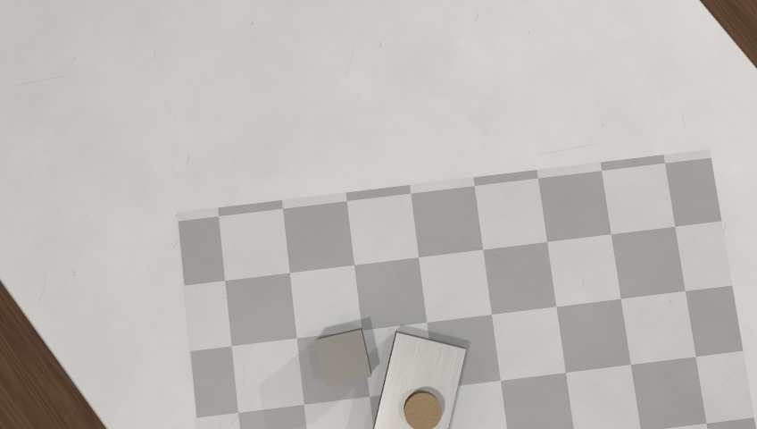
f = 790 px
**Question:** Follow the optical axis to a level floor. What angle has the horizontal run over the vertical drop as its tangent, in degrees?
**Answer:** 6

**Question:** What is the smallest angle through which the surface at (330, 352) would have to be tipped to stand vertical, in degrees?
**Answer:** 90

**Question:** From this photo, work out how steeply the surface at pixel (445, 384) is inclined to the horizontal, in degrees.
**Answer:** 0

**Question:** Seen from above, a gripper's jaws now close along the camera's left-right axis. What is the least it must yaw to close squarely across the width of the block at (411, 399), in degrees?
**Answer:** 13

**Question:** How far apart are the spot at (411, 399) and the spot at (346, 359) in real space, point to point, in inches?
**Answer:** 2.3

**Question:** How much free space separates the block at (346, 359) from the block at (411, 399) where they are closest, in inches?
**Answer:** 0.4

